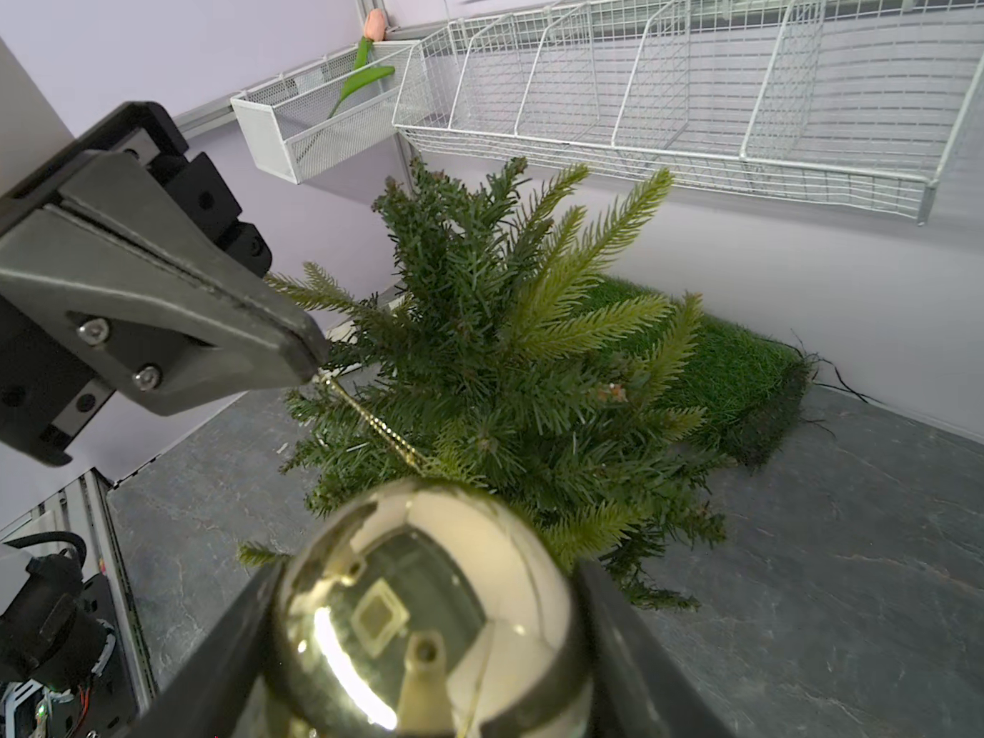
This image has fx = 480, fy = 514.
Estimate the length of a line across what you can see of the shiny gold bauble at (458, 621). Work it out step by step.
Real span: about 4.8 cm
Opposite edges: (271, 621), (579, 621)
Span in pixels = 579 - 271 = 308 px
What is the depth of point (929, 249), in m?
0.42
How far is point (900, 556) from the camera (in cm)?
40.6
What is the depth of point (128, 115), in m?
0.14
